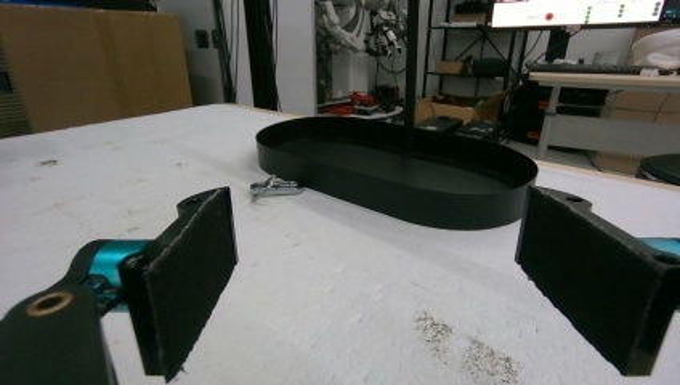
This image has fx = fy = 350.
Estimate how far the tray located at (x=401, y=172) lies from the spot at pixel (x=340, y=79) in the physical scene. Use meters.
2.985 m
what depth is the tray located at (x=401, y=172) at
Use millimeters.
359 mm
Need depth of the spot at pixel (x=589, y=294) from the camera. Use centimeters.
7.3 cm
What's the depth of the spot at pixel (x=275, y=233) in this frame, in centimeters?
25.4 cm
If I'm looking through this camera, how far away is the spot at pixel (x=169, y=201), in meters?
0.306 m
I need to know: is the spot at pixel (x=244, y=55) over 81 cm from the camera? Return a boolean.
true
